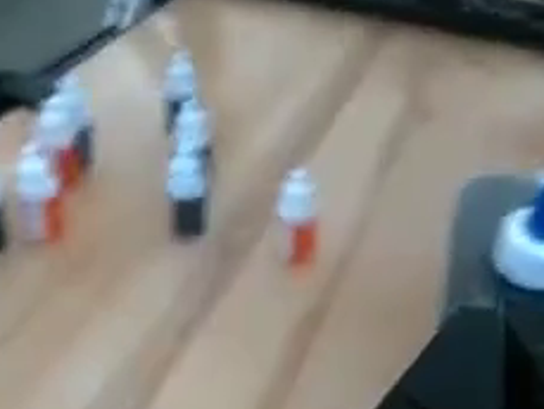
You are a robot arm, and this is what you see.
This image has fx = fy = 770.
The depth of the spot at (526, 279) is 24.6 cm.
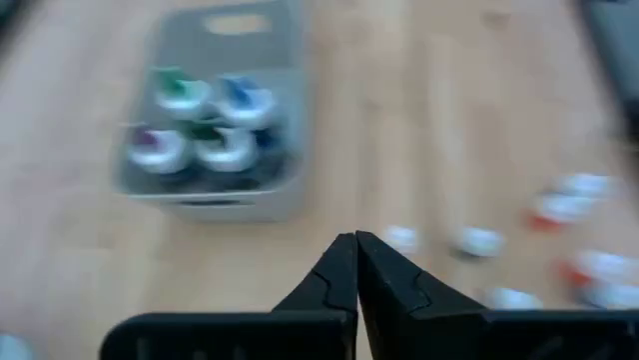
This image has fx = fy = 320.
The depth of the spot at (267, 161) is 23.2 cm.
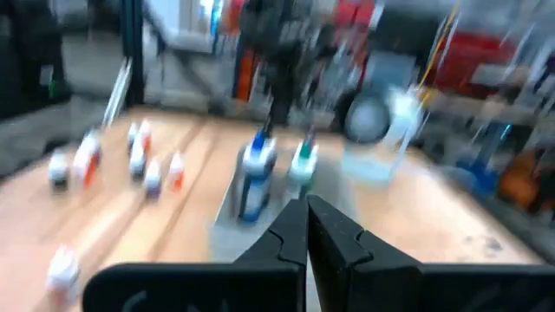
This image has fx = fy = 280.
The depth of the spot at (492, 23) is 357.5 cm.
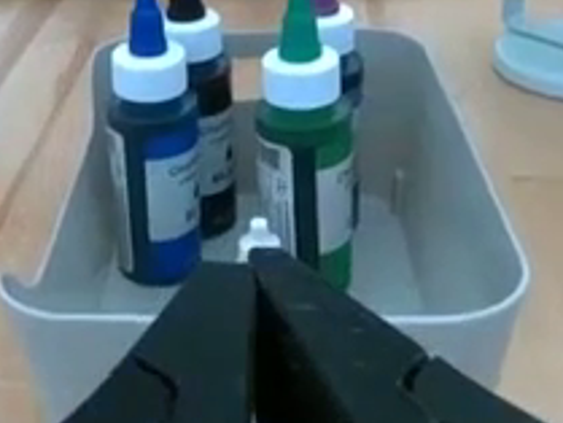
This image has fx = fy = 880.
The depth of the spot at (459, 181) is 30.2 cm.
